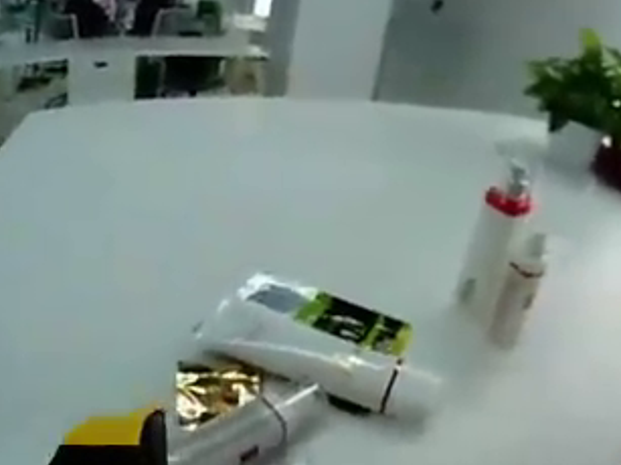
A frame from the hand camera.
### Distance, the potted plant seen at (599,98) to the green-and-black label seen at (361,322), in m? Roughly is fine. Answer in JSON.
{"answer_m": 0.87}

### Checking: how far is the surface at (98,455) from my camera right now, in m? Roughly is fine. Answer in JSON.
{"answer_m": 0.08}

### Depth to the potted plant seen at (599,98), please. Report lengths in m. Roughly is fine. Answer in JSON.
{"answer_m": 0.81}

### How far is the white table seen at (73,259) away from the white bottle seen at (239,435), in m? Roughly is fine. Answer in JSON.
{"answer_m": 0.30}

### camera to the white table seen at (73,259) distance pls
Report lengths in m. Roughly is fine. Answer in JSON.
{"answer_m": 0.42}

